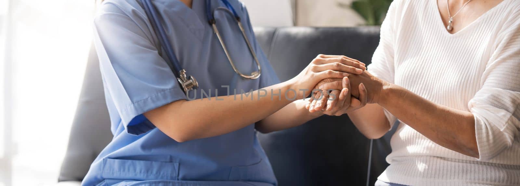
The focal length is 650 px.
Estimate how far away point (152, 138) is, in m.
1.117
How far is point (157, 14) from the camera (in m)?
1.138
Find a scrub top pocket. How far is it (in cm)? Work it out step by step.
Location: (139, 170)
Edges: (102, 168), (178, 171)
Apparent size = sqrt((178 - 102)^2 + (171 - 168)^2) = 76 px
Physical size: about 13.0 cm
Depth = focal length * physical size / apparent size = 650 * 13.0 / 76 = 111.2 cm
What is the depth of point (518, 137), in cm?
105.5
